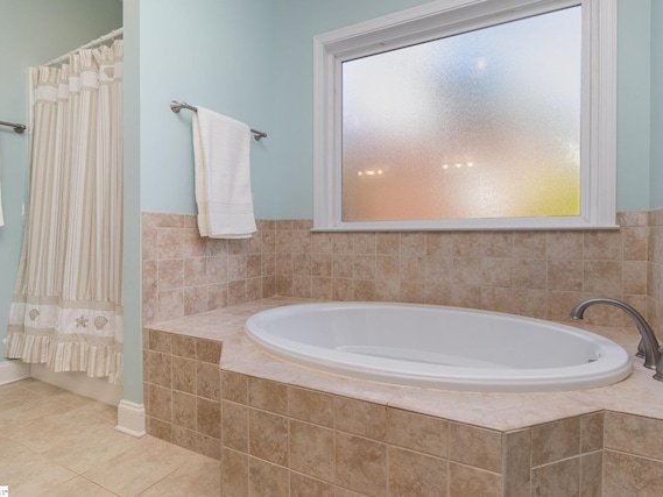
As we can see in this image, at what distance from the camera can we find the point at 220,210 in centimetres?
187

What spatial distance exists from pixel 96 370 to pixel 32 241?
3.08ft

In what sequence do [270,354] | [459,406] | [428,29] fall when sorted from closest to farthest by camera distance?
[459,406], [270,354], [428,29]

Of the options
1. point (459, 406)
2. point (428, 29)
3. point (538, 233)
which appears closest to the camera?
point (459, 406)

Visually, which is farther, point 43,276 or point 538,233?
point 43,276

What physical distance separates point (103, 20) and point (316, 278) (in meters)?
2.44

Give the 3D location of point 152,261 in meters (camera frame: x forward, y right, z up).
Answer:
(1.64, -0.82, -0.06)

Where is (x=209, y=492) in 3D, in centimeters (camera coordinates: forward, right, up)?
(123, -42, -85)

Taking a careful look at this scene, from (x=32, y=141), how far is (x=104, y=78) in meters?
0.82

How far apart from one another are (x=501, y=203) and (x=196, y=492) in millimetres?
1842

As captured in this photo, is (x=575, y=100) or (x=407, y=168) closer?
(x=575, y=100)

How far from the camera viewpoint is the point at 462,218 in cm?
189

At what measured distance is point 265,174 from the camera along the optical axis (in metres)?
2.37

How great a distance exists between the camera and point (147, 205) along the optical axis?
1.63 metres

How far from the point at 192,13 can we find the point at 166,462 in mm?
2102

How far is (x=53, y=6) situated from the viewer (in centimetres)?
235

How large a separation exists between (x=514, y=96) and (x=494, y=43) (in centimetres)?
31

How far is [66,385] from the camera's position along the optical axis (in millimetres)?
2049

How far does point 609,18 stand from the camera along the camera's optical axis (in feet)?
4.95

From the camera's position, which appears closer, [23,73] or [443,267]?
[443,267]

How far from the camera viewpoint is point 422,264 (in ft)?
6.32

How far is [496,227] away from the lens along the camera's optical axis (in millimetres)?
1724

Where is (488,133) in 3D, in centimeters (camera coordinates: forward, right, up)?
(184, 85, 62)
